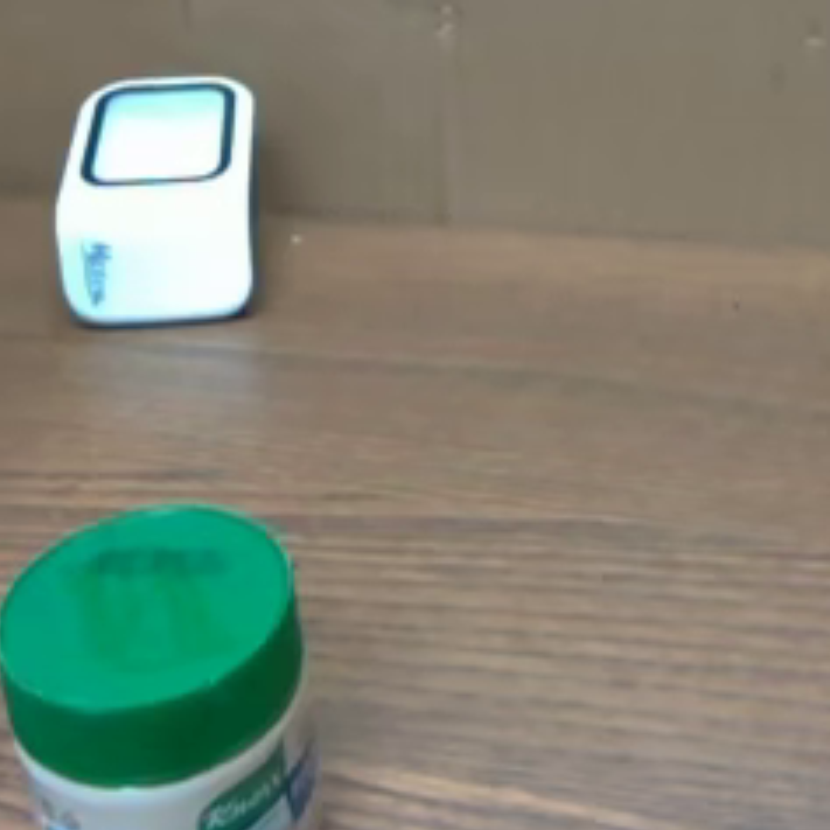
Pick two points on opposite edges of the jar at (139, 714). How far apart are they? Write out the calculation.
Physical size ≈ 5.9 cm
Endpoints: (16, 729), (302, 695)
Apparent size = √((302 - 16)² + (729 - 695)²) = 288 px
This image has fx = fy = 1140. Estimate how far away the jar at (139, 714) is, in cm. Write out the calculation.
Depth = focal length · physical size / apparent size = 1140 · 5.9 / 288 = 23.4 cm
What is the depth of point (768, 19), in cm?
57.0
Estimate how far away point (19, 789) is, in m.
0.307
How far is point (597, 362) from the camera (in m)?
0.509
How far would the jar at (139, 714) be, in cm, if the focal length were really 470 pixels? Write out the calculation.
Depth = focal length · physical size / apparent size = 470 · 5.9 / 288 = 9.6 cm
